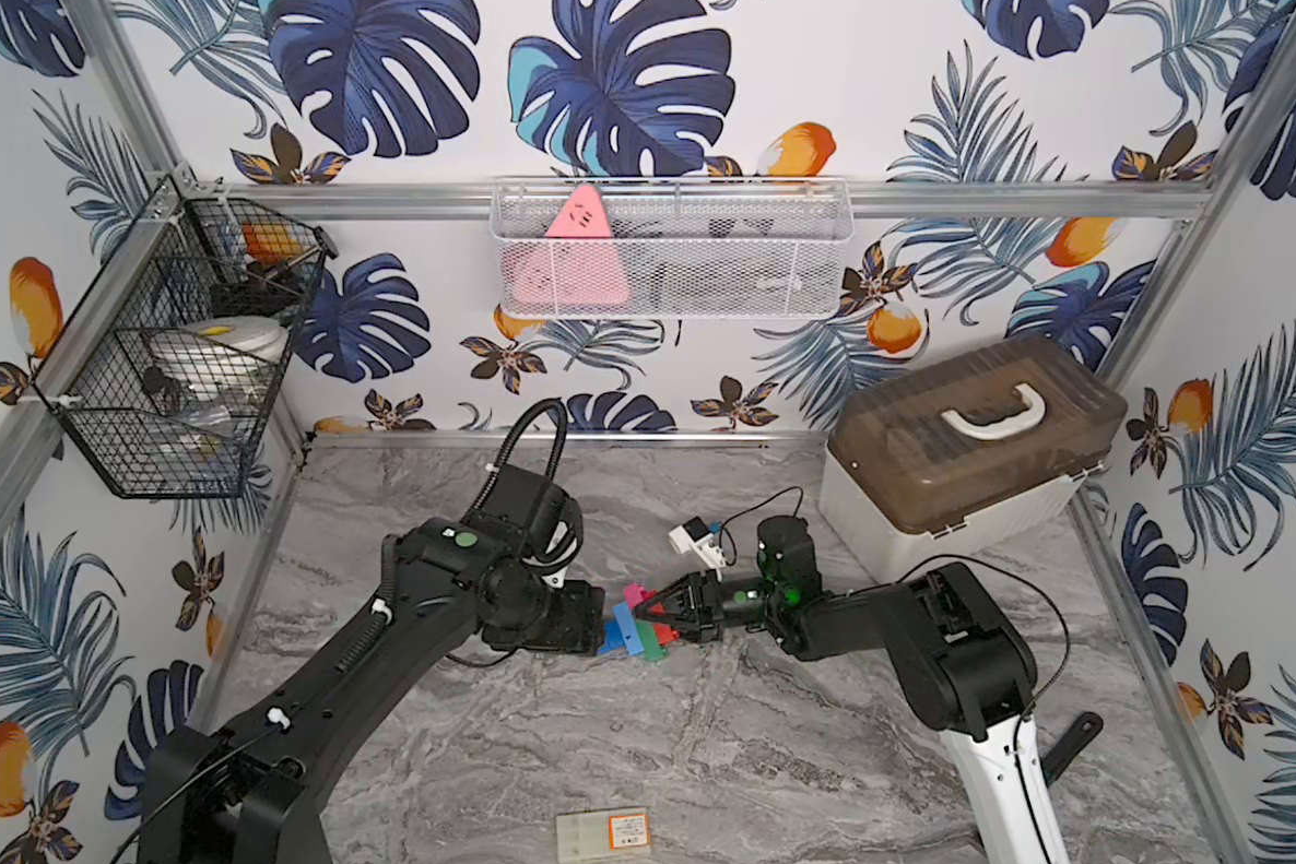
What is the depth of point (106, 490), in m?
0.791
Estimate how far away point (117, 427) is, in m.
0.802
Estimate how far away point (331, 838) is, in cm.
87.2
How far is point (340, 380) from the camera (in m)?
1.200
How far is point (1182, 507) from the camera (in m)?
1.021
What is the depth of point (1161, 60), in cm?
84.8
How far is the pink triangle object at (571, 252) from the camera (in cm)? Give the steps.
Edges: (571, 198), (571, 305)
Real span ≈ 11.5 cm
Apparent span = 305 − 198 = 107 px
Focal length ≈ 820 px
Depth = focal length × real span / apparent span = 820 × 11.5 / 107 = 88.1 cm
